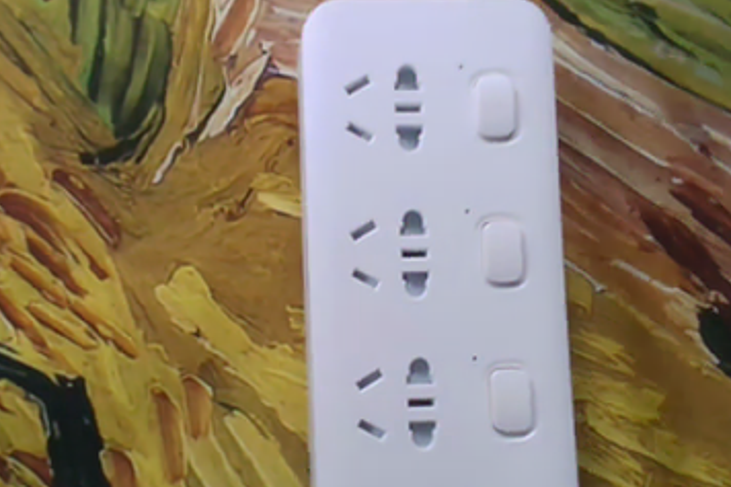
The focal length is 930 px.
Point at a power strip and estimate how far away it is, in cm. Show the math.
Location: (436, 266)
Edge pixels: (309, 288), (563, 277)
Apparent size = sqrt((563 - 309)^2 + (288 - 277)^2) = 254 px
True size: about 7.2 cm
Distance from the camera = focal length * true size / apparent size = 930 * 7.2 / 254 = 26.4 cm
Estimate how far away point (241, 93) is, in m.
0.287
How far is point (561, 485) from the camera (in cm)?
25.5
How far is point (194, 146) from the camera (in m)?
0.285
